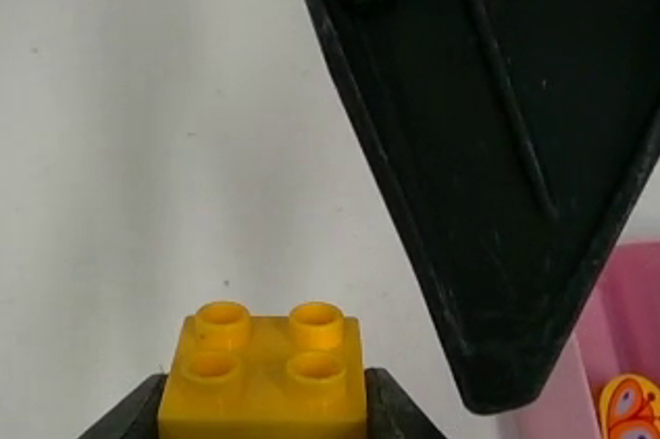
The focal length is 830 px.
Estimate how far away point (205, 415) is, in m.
0.123
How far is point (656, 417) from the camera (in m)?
0.394
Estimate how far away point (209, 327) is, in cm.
14.0
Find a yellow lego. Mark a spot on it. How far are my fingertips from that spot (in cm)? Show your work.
Where the fingertips would meet: pixel (270, 393), depth: about 14.9 cm
Yellow lego: pixel (261, 417), depth: about 12.3 cm
Forward = object depth - fingertip depth = 12.3 - 14.9 = -2.6 cm
Right of the fingertips: about -0.1 cm
Down from the fingertips: about 0.0 cm
Total distance = sqrt(forward^2 + right^2 + down^2) = sqrt((-2.6)^2 + (-0.1)^2 + 0.0^2) = 2.6 cm
